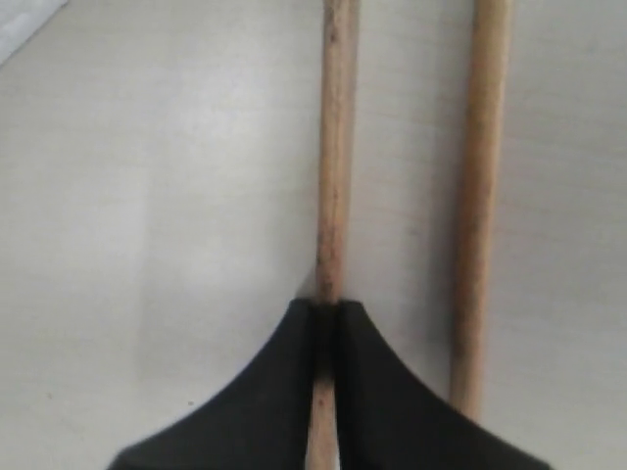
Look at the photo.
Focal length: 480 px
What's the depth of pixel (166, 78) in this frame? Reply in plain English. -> The depth is 106 mm.
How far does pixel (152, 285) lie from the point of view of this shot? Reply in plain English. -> The depth is 124 mm.
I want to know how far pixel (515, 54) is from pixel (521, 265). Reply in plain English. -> Somewhere around 46 mm.
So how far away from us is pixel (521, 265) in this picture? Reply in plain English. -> It's 110 mm away.
